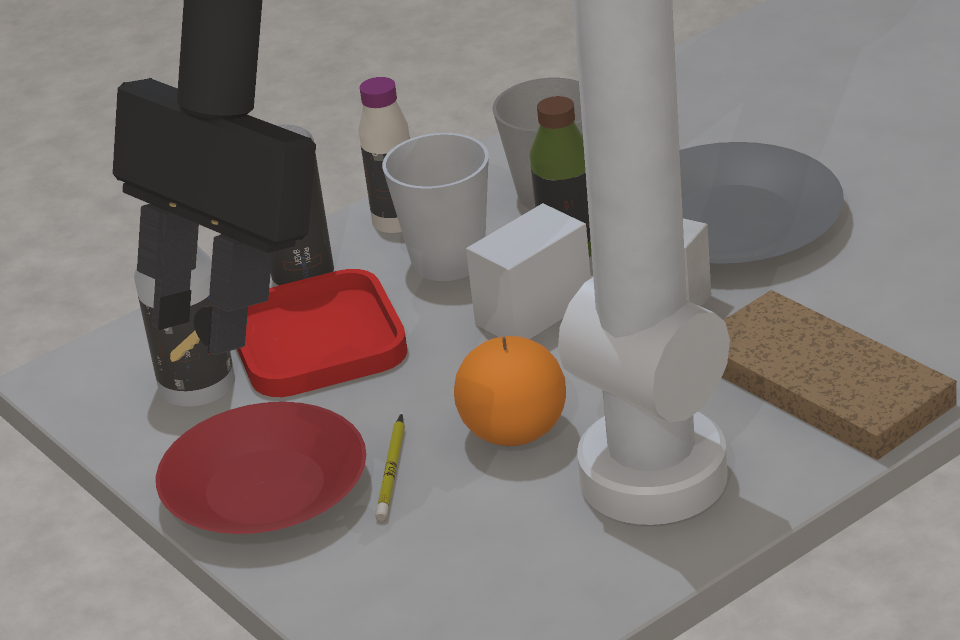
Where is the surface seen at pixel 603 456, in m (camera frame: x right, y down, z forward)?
(0.088, 0.098, 1.729)

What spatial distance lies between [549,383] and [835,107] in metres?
0.54

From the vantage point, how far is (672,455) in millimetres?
1707

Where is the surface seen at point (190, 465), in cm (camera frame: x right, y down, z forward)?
(-21.7, 10.9, 180.6)

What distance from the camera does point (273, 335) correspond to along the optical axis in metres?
1.95

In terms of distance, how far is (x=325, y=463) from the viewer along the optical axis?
180.2cm

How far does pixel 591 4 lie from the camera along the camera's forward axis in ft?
4.96

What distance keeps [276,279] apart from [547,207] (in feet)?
0.79

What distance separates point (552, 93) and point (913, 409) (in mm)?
491

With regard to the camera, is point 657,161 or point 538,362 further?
point 538,362

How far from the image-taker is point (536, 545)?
171.0cm

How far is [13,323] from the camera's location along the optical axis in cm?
363.6

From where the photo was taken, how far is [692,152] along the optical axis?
2.09m

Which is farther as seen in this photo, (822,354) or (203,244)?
(203,244)

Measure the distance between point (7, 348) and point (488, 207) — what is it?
5.443ft

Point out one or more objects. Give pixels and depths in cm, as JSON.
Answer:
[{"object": "box", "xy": [528, 272], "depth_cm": 188.7}, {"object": "plate", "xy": [260, 467], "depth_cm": 181.0}]

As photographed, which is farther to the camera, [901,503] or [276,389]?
[901,503]

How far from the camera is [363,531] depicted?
5.715 ft
